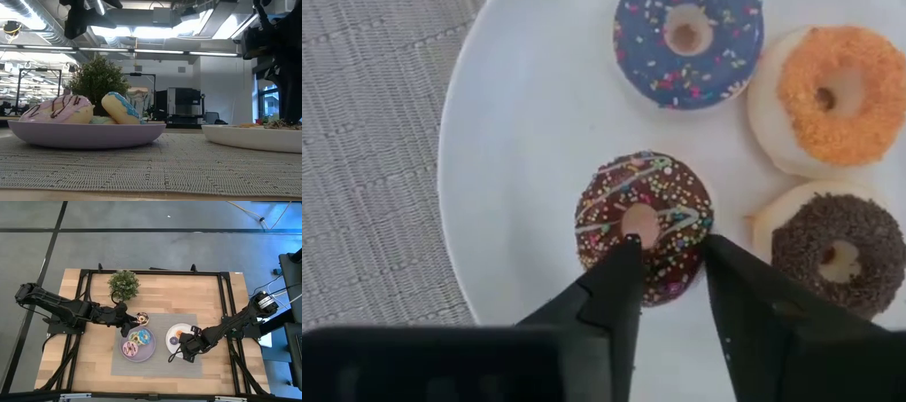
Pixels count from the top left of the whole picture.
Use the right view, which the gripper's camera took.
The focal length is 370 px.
> lateral offset of the sprinkled chocolate donut at pixel <643, 224> from the gripper fingers, in mm?
10 millimeters to the left
> Could you work out the full three-part move from my fingertips to the blue donut at pixel <688, 36>, in mm?
4 millimeters to the right, then 62 millimeters up, then 29 millimeters forward
> I'd like the distance from the camera to the white plate at pixel <506, 162>. [mm]
129 millimeters
> Report the depth value at the sprinkled chocolate donut at pixel <643, 224>. [mm]
105 millimeters
> Left of the end effector or right of it, where's the white plate at pixel <506, 162>?
left
